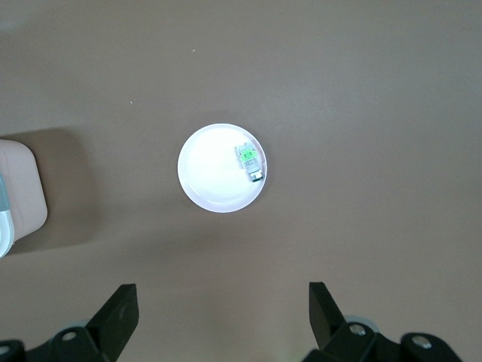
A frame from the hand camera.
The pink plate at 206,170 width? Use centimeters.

18.5

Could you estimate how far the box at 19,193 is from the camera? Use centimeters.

54.0

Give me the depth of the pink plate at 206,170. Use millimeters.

618

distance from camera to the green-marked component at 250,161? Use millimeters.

586

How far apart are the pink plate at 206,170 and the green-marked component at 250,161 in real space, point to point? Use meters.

0.098

